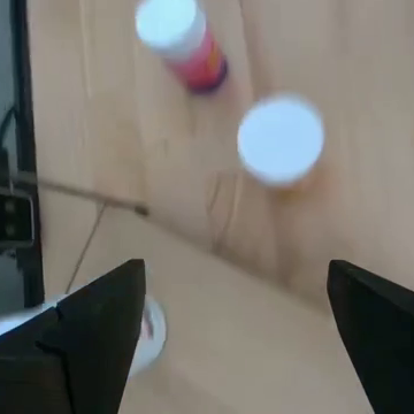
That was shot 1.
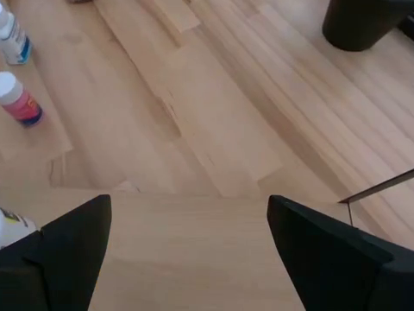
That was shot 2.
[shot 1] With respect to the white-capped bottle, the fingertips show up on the left side of the frame.
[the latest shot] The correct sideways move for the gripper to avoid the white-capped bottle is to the right.
